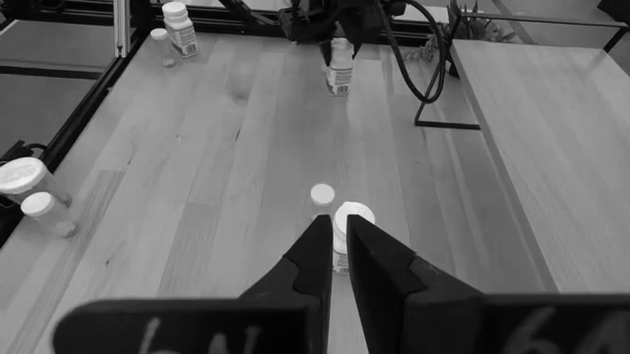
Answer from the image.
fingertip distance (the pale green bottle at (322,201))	0.23 m.
